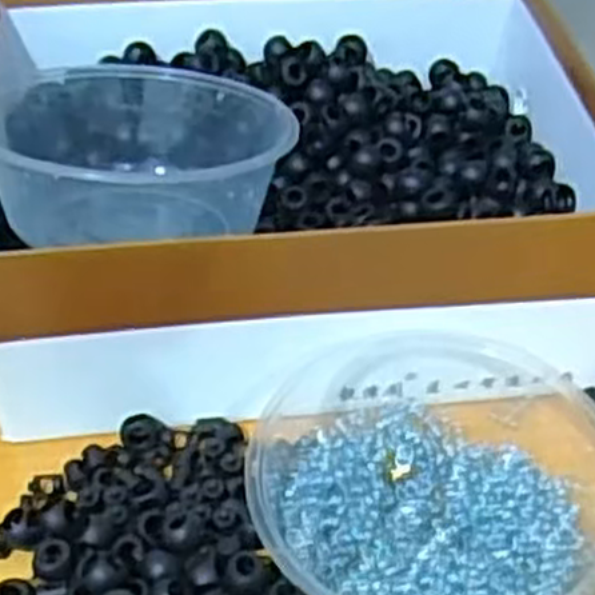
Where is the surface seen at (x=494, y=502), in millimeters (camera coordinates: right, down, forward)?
(80, 84, 407)

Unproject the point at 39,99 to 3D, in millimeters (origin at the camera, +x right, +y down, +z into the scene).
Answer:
(-135, -103, 548)

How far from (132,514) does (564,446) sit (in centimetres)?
19.5

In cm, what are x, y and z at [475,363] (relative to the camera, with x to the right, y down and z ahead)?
(8.3, 3.1, 46.7)

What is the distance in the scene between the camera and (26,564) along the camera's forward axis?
415mm

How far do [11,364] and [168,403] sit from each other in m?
0.071

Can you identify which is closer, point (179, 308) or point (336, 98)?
point (179, 308)

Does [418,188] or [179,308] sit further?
[418,188]

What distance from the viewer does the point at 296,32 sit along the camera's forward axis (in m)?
0.578

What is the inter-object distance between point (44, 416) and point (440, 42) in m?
0.315

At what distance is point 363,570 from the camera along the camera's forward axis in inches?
14.81

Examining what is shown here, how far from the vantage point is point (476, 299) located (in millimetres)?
448

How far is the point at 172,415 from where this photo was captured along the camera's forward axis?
1.511 ft

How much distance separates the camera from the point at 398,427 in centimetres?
43.7

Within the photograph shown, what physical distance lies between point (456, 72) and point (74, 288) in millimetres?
290

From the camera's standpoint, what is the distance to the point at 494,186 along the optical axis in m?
0.528

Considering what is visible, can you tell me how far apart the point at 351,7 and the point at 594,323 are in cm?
23.6

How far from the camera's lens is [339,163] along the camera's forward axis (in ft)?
1.804

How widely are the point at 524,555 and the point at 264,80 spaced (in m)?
0.301

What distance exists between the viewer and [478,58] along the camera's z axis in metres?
0.598
